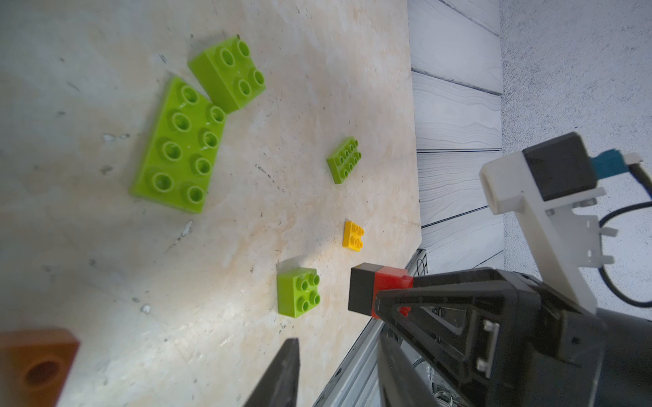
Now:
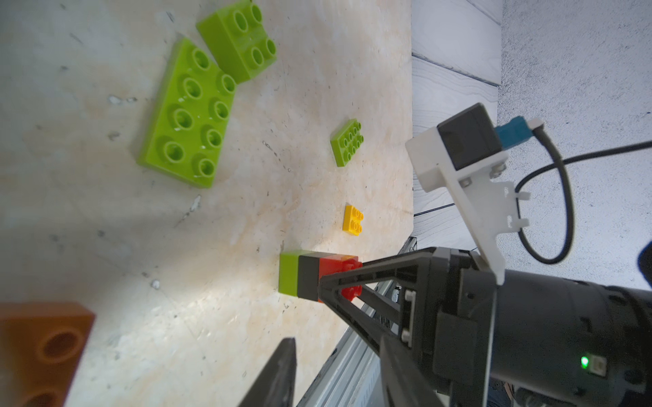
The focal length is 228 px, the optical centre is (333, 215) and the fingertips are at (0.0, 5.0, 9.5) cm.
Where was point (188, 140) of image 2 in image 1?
[177, 170]
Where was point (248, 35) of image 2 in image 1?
[235, 69]
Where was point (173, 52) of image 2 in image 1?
[164, 90]
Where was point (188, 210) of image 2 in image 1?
[179, 235]
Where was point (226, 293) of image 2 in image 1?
[219, 315]
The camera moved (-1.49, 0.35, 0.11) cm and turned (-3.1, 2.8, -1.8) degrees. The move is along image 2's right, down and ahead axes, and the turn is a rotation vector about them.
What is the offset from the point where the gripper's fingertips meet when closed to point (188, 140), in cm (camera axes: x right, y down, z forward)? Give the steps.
Same point in image 1: (177, 170)
Lens distortion: small
Corrected for the turn = (177, 170) rotated by (3.1, -2.8, 1.8) degrees = (160, 150)
Shift in x = 160 - 188 = -28 px
Pixels from centre = 160 - 333 = -173 px
Depth = (focal length × move right - pixels from centre × move ahead) / shift = (228 × (-1.49) - (-173) × 0.11) / (-28) = (-339.72 - (-19.03)) / (-28) = -320.69 / (-28) = 11.5 cm
Right of the camera ≈ -7.4 cm
Down from the camera ≈ -3.5 cm
Offset = (right, down, depth) - fingertips = (-7.4, -3.5, 11.5) - (0.0, 5.0, 9.5) = (-7.4, -8.5, 2.0) cm
If I closed now, would that point be between the fingertips? no
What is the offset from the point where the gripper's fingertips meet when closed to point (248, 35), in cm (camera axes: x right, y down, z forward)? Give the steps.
Same point in image 1: (235, 69)
Lens distortion: small
Corrected for the turn = (235, 69) rotated by (3.1, -2.8, 1.8) degrees = (223, 44)
Shift in x = 223 - 248 = -25 px
Pixels from centre = 223 - 333 = -110 px
Depth = (focal length × move right - pixels from centre × move ahead) / shift = (228 × (-1.49) - (-110) × 0.11) / (-25) = (-339.72 - (-12.1)) / (-25) = -327.62 / (-25) = 13.1 cm
Right of the camera ≈ -4.9 cm
Down from the camera ≈ -9.7 cm
Offset = (right, down, depth) - fingertips = (-4.9, -9.7, 13.1) - (0.0, 5.0, 9.5) = (-4.9, -14.7, 3.6) cm
If I closed now, would that point be between the fingertips? no
